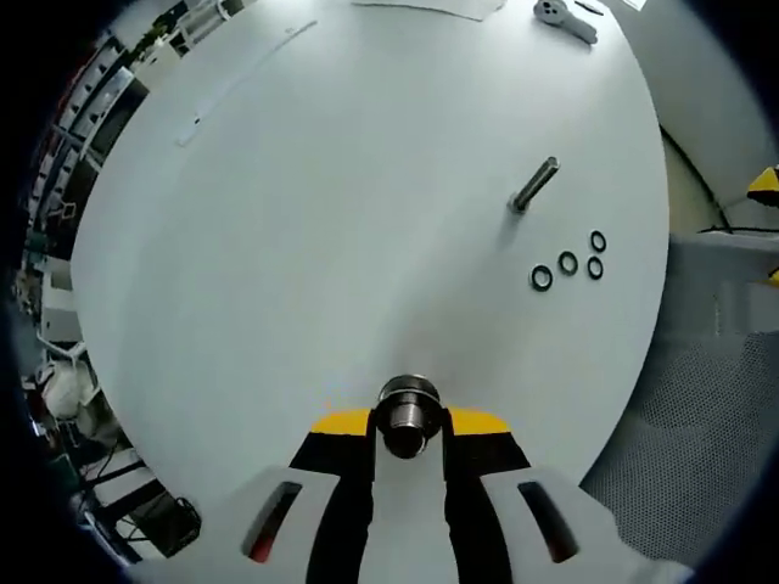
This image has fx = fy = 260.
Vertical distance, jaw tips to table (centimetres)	4
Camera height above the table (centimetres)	17
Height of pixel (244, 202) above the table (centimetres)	0
